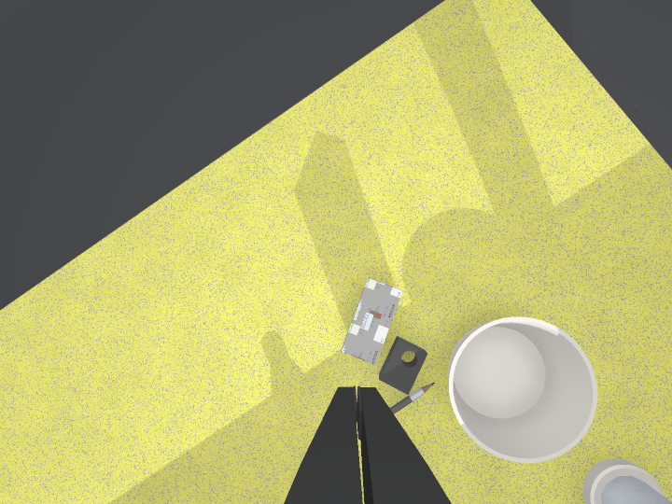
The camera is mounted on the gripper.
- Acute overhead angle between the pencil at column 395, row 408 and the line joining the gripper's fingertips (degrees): 35
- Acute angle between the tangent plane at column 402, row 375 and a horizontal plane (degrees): 0
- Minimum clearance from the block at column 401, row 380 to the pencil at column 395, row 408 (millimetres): 9
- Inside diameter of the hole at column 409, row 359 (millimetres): 22
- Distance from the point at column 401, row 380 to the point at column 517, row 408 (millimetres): 166
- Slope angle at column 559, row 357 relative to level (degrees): 78
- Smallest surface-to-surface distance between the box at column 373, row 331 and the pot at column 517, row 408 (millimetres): 87
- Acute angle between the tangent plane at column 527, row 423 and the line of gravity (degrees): 13
